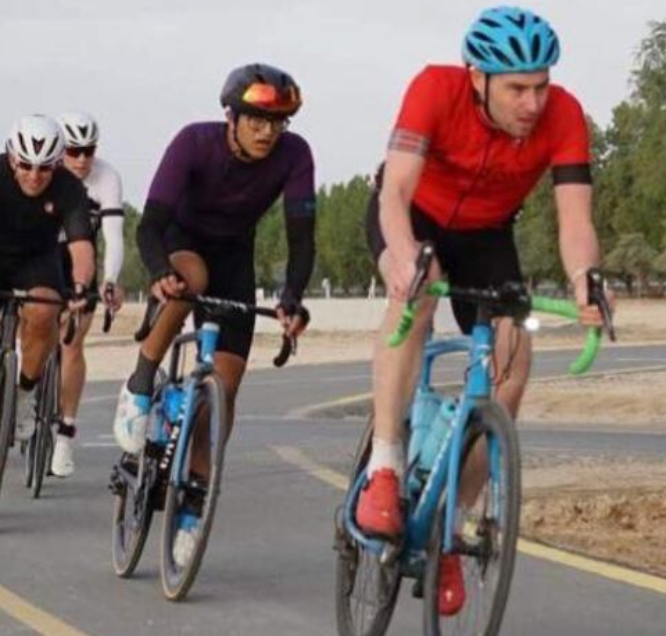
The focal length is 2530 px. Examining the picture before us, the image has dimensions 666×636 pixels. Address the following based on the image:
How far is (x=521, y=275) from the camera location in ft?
25.1

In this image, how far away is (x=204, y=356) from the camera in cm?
946

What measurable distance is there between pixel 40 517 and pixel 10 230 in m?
1.40

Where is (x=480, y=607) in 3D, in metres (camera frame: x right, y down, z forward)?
(0.40, 0.78, 6.77)

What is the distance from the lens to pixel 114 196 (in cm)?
1395

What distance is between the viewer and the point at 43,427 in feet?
44.3

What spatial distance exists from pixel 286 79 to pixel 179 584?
1864mm

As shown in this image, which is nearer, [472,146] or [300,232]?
[472,146]

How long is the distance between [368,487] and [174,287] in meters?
2.19

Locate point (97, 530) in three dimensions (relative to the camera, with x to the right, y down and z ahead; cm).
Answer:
(-109, 98, 1170)

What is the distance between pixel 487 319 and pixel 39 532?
4.81 metres

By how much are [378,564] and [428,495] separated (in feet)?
1.54

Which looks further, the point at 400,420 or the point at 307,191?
the point at 307,191

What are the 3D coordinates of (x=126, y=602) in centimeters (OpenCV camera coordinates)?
(-74, 102, 907)

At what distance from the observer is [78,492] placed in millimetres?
13723

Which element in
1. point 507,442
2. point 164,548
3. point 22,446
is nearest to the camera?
point 507,442

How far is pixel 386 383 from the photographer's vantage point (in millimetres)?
7483

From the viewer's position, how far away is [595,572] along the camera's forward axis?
9824 millimetres

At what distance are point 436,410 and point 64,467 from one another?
6.41 meters

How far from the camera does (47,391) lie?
13549mm

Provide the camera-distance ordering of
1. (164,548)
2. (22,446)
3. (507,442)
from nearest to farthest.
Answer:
(507,442)
(164,548)
(22,446)

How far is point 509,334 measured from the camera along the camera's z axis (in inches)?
294

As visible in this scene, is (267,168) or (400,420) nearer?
(400,420)
